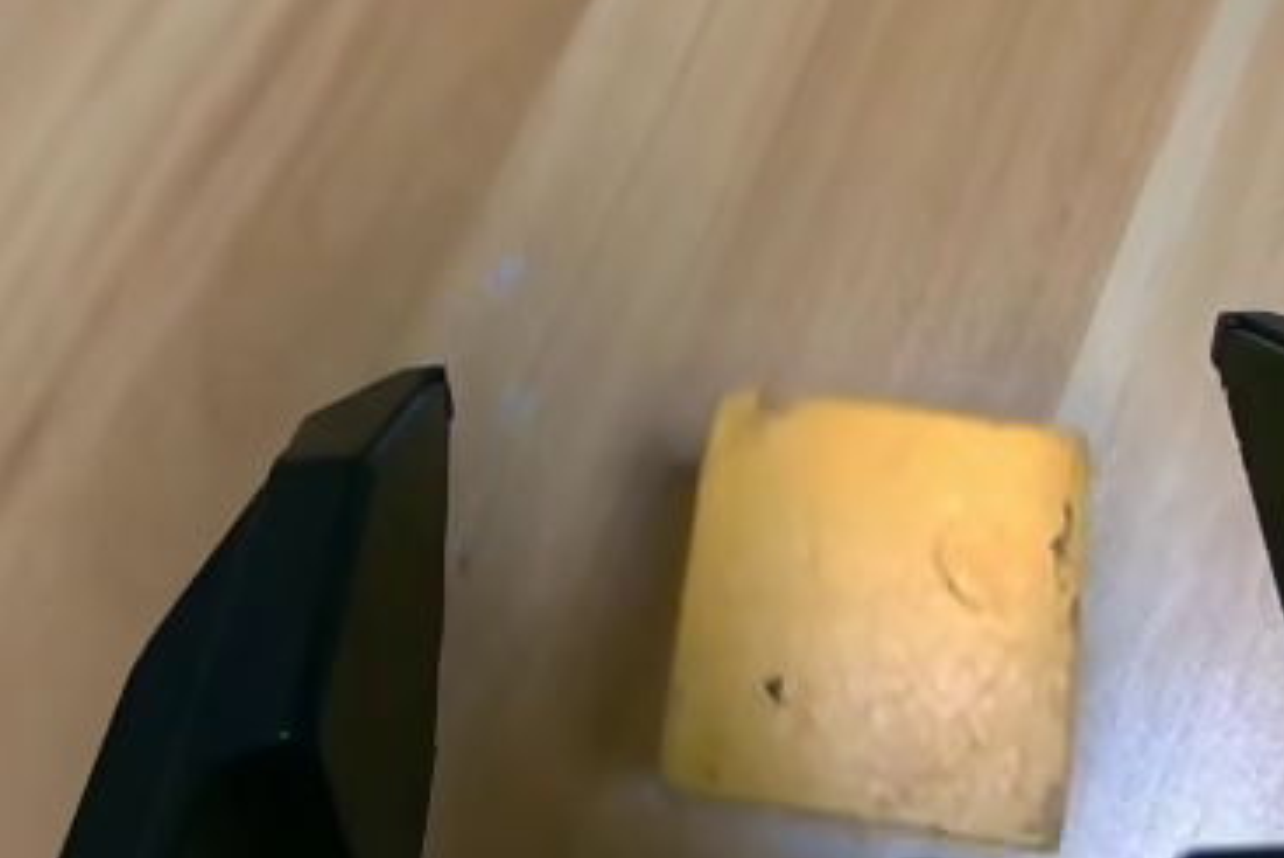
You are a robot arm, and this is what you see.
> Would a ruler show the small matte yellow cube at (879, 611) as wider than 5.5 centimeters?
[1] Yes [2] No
[2] No
